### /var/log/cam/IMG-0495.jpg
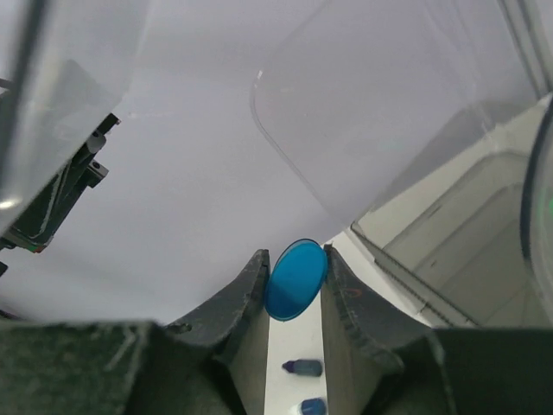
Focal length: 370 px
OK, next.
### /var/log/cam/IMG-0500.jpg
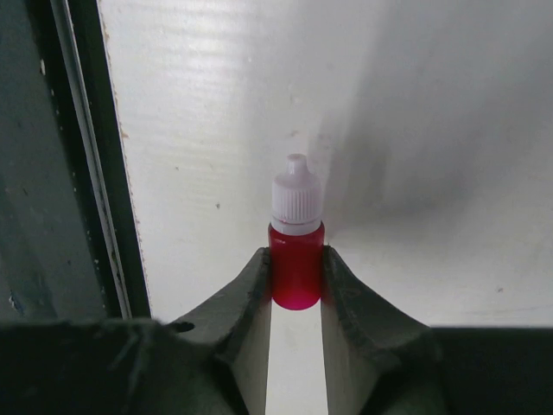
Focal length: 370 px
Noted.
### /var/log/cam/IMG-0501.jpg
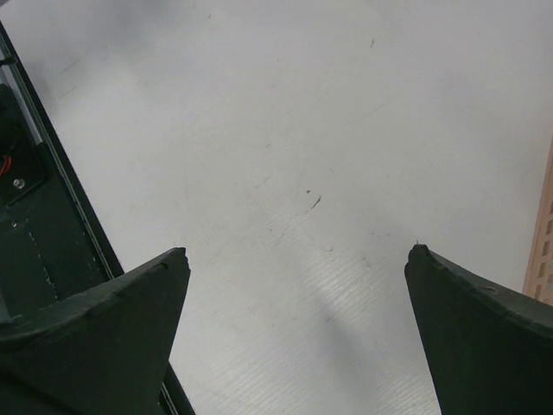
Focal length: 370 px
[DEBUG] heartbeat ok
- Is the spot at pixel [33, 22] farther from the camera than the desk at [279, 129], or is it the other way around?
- the spot at pixel [33, 22]
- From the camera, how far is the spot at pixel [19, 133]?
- 21.6 inches
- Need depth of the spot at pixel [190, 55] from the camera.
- 20.6 inches
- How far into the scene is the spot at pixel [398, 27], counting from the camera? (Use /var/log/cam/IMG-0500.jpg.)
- 4.4 inches
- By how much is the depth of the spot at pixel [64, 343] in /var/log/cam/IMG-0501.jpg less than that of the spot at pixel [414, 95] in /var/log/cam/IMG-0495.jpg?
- 9.8 inches
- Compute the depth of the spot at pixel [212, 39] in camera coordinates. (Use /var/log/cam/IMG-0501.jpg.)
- 20.5 inches
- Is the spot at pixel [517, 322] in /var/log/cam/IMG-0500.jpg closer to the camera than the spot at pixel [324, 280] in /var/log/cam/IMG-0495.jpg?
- no
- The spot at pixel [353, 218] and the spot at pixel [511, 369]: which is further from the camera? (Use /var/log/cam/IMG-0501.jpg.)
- the spot at pixel [353, 218]
